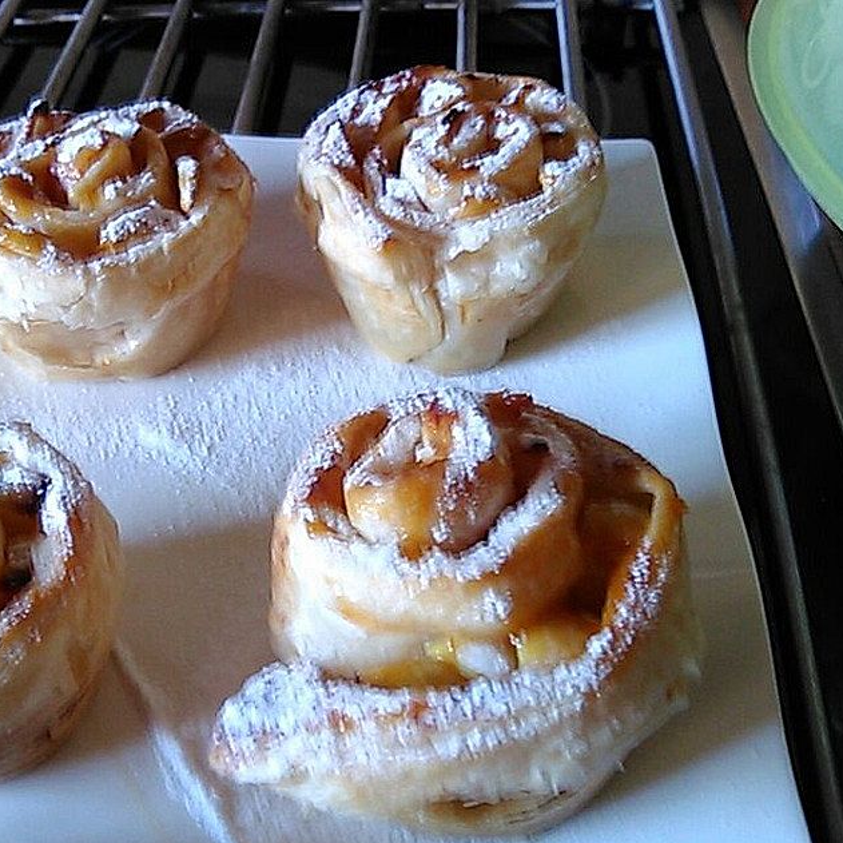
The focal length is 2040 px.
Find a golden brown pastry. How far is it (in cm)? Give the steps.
Position in the image: (466, 619)
Edge pixels: (238, 779), (651, 466)
Size in the image = √((651 − 238)² + (779 − 466)²) = 518 px
Real size ≈ 9.0 cm
Distance from the camera = focal length × real size / size in the image = 2040 × 9.0 / 518 = 35.4 cm
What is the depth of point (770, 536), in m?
0.40
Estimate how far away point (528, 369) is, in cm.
43.3
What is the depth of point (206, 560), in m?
0.40
